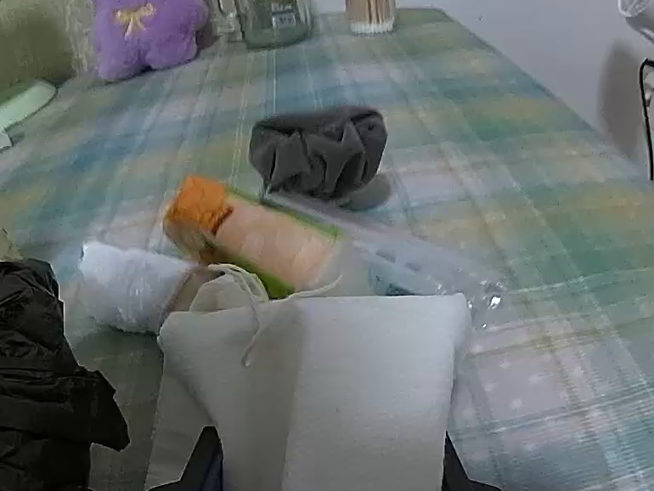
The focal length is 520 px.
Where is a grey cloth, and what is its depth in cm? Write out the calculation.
Location: (324, 155)
Edge pixels: (249, 152), (381, 152)
Apparent span = 381 - 249 = 132 px
Physical span ~ 5.7 cm
Distance = focal length * physical span / apparent span = 520 * 5.7 / 132 = 22.5 cm
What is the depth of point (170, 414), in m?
0.131
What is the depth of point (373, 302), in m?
0.113
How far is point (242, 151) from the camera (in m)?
0.318
